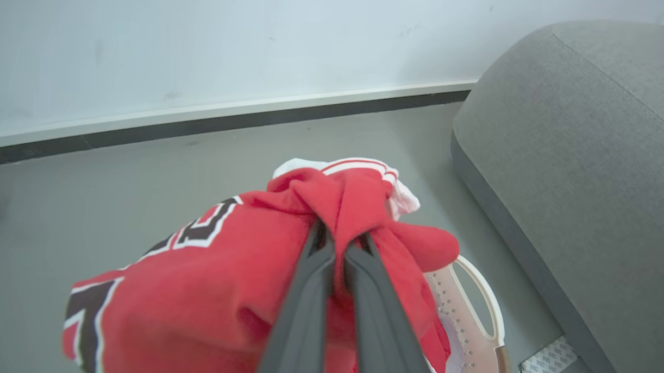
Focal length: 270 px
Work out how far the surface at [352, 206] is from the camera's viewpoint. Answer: Roughly 99 millimetres
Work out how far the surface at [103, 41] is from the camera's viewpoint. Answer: Roughly 402 millimetres
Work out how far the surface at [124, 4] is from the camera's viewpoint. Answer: Roughly 376 millimetres
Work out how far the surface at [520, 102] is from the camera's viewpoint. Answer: Roughly 392 millimetres
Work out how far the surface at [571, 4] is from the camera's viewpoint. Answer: Roughly 620 millimetres
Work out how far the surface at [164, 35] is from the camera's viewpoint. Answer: Roughly 425 millimetres
